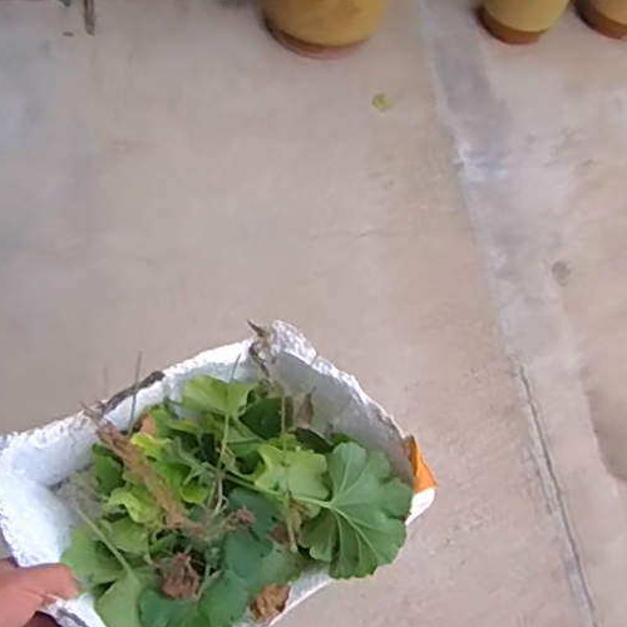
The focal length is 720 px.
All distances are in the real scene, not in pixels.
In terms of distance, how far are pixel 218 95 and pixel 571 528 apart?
4.463 feet

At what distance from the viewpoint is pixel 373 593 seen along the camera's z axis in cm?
135.8

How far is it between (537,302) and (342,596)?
31.99 inches

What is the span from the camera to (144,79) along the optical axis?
1.914 m

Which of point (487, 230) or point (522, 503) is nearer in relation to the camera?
point (522, 503)

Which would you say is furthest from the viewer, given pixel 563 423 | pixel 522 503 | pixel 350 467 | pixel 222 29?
pixel 222 29

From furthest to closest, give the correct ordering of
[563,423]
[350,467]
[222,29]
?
[222,29]
[563,423]
[350,467]

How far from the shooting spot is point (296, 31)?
6.442ft

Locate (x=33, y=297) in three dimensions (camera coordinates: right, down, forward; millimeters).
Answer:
(-582, -27, 1498)

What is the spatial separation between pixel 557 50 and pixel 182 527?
2097 millimetres

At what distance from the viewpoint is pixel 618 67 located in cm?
225.4

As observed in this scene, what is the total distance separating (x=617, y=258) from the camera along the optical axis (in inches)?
74.71

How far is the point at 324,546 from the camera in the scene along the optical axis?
555mm

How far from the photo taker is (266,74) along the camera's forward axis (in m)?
2.000

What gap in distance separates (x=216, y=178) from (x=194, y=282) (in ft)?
1.184

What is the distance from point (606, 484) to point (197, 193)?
1.178 meters

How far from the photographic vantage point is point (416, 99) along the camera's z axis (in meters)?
2.056

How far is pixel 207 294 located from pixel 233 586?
108.5 centimetres

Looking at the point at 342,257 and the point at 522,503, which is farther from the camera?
the point at 342,257

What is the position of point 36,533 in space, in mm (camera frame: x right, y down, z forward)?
(-206, 165, 515)

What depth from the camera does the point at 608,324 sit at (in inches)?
71.67

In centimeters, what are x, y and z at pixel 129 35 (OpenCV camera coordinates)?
(-47.8, -70.6, 196.8)
